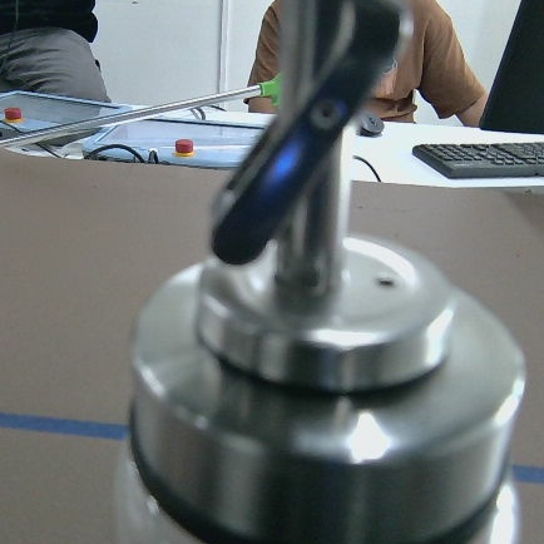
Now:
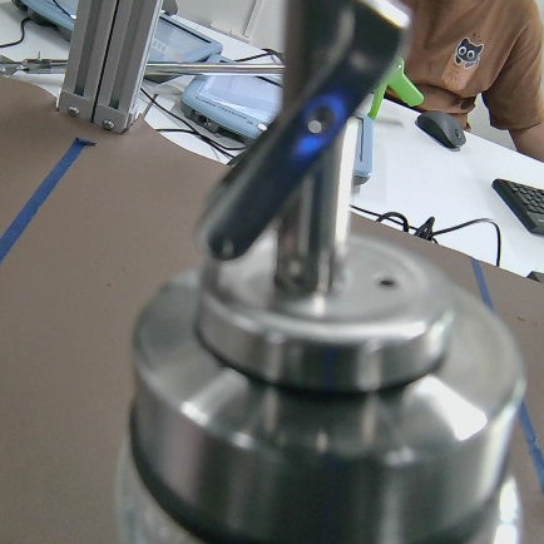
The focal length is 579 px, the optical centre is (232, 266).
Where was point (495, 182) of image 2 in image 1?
[414, 149]
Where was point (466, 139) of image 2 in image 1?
[385, 125]
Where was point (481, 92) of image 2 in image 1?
[415, 89]
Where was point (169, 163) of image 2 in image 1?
[7, 165]
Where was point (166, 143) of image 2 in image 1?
[9, 154]
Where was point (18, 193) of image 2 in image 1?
out of view
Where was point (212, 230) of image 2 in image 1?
moved
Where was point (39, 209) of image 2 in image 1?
out of view
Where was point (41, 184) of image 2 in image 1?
out of view
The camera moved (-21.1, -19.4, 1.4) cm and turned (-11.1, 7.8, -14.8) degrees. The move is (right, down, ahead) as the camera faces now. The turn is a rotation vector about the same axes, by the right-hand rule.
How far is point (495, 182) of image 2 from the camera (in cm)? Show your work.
Same point in image 1: (414, 149)
Lens distortion: small
Without the rotation = (414, 149) rotated by (11.1, -7.8, 14.8) degrees = (376, 76)
Disparity in x = 376 - 495 = -119 px
Pixels from centre = 376 - 232 = 144 px
Depth = (focal length * move right - pixels from centre * move ahead) / disparity = (579 * (-21.1) - 144 * 1.4) / (-119) = (-12216.9 - 201.6) / (-119) = -12418.5 / (-119) = 104.4 cm
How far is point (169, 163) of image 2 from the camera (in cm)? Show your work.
Same point in image 1: (7, 165)
Lens distortion: small
Without the rotation = (7, 165) rotated by (11.1, -7.8, 14.8) degrees = (-54, -40)
Disparity in x = -54 - 169 = -223 px
Pixels from centre = -54 - 232 = -286 px
Depth = (focal length * move right - pixels from centre * move ahead) / disparity = (579 * (-21.1) - (-286) * 1.4) / (-223) = (-12216.9 - (-400.4)) / (-223) = -11816.5 / (-223) = 53.0 cm
